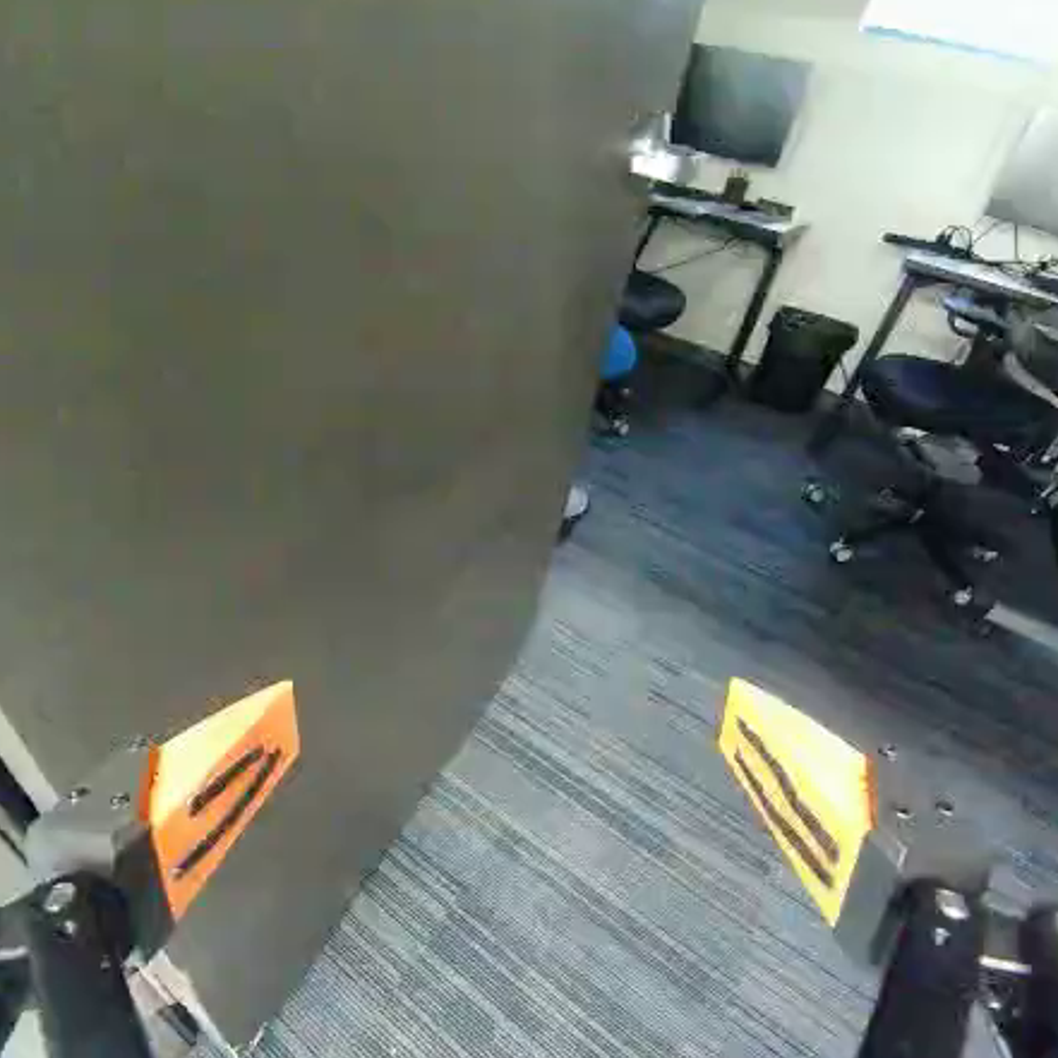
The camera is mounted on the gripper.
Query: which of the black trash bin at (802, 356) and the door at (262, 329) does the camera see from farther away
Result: black trash bin
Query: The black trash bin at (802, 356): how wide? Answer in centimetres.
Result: 32.6
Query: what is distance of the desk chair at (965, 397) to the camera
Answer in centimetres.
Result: 160.0
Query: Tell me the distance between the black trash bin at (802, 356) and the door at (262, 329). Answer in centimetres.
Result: 291.7
